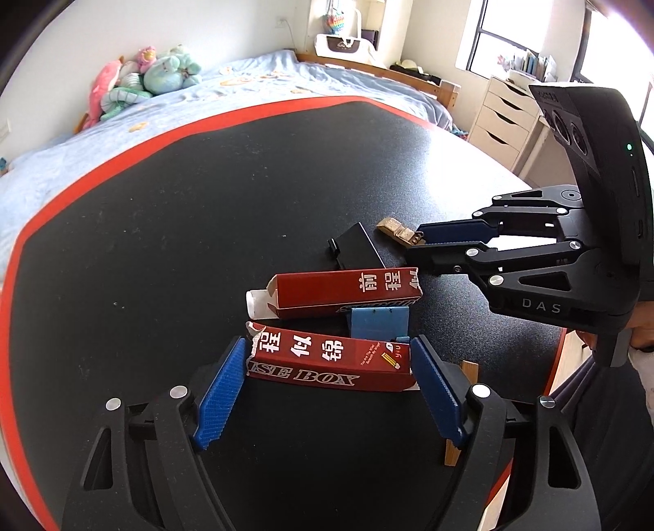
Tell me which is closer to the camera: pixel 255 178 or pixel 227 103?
pixel 255 178

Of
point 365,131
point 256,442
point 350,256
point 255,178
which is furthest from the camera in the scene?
point 365,131

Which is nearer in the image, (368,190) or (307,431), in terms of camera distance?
(307,431)

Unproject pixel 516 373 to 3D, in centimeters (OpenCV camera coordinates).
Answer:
(12.3, 6.4, 12.4)

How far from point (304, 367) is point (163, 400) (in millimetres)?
62

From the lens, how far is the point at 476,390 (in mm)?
69

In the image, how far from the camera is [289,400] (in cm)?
10.9

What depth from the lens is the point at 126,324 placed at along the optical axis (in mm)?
116

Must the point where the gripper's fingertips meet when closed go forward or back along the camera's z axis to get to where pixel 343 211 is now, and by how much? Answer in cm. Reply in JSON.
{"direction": "forward", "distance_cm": 6.1}

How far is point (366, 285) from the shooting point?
12.7 cm

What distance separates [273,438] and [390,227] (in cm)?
15.2

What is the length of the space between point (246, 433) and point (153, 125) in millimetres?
747

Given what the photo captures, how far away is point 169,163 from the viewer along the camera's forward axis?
0.221 meters

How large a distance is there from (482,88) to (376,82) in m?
1.326

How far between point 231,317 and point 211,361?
0.090 feet

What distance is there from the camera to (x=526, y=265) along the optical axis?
3.85 inches

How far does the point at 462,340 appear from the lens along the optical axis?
0.137 meters

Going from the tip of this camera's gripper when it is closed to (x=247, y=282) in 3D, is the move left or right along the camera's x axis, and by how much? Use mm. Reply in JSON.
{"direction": "left", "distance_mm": 49}

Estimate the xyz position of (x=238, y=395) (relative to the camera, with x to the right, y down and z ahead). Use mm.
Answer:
(-44, 57, 106)

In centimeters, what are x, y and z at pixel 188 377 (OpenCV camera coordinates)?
(-7.2, 5.1, 10.7)

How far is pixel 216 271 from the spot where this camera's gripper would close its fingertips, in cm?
8.2

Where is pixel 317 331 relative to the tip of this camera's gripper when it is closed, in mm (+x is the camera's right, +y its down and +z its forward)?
(-6, -6, 1)

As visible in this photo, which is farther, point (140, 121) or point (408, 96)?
point (408, 96)

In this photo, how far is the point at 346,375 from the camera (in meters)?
0.109

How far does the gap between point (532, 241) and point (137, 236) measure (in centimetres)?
38.2

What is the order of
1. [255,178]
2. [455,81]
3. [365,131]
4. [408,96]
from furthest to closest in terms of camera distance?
[455,81] → [408,96] → [365,131] → [255,178]

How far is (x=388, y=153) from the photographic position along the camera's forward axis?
26.9 cm
